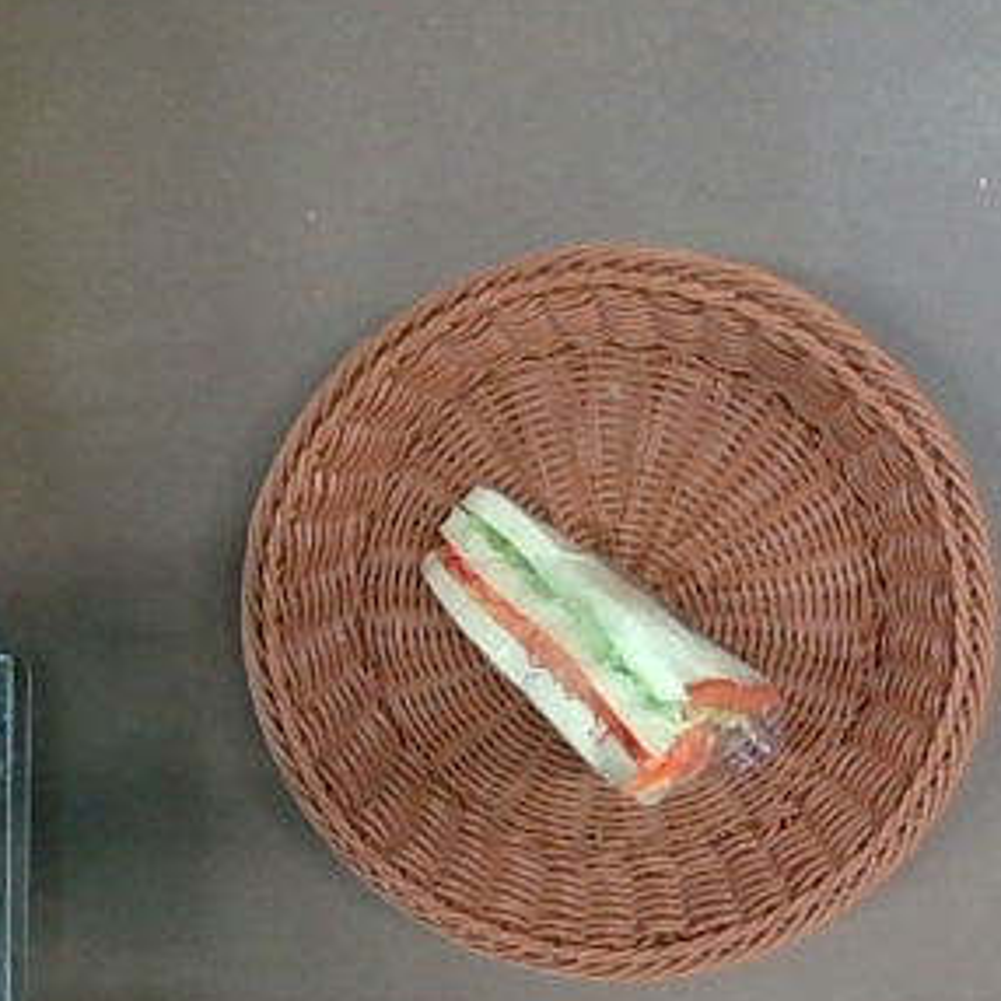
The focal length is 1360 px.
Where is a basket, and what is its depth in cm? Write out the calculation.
Position in the image: (687, 414)
Endpoints: (356, 350), (884, 877)
Size in the image = √((884 − 356)² + (877 − 350)²) = 746 px
Real size ≈ 29.1 cm
Distance from the camera = focal length × real size / size in the image = 1360 × 29.1 / 746 = 53.1 cm
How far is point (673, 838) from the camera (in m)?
0.590
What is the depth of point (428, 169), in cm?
54.3
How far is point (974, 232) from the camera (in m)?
0.534
